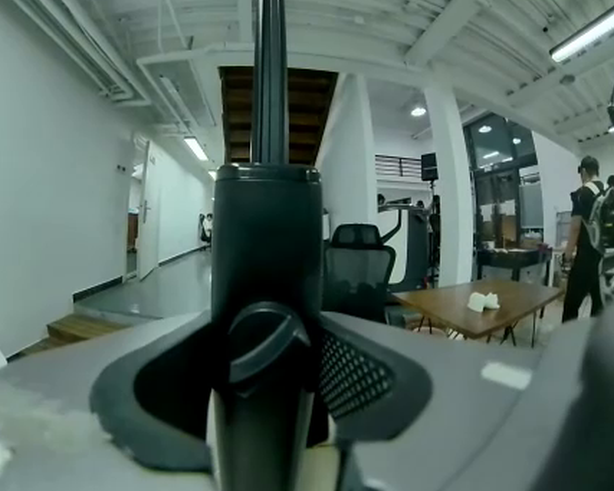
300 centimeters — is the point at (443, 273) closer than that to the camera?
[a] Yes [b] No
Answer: [a]
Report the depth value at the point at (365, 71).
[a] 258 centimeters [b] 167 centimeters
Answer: [b]
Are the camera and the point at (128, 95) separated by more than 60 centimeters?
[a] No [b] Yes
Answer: [b]
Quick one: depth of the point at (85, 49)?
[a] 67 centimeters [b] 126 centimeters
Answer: [a]
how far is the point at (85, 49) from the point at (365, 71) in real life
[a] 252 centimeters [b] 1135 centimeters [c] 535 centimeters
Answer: [a]
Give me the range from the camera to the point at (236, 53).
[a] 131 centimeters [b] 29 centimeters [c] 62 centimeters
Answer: [a]
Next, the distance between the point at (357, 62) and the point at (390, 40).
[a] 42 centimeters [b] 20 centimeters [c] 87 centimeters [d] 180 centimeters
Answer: [a]
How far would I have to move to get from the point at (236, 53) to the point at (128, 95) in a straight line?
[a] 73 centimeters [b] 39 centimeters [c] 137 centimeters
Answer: [c]
